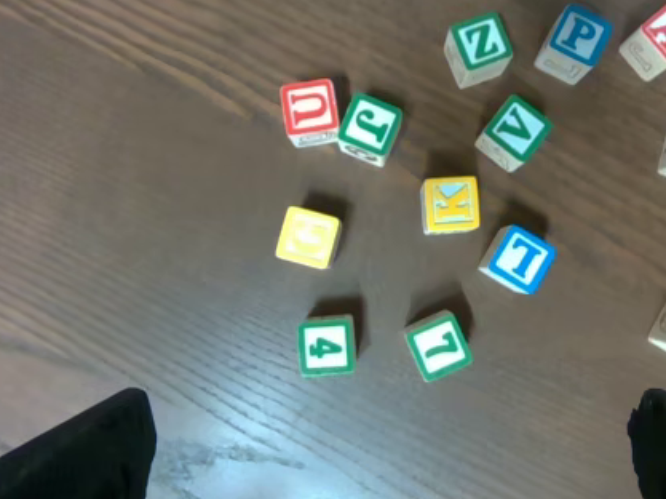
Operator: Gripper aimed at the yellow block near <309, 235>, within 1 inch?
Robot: No
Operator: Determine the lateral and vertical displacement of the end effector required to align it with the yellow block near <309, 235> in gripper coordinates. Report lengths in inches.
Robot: 1.8 inches left and 2.2 inches down
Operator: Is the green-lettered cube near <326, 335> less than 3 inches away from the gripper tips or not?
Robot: No
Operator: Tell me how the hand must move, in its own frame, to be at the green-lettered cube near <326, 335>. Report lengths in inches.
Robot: 1.3 inches left, 4.1 inches down and 6.5 inches forward
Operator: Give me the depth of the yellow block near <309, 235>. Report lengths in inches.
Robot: Roughly 11.6 inches
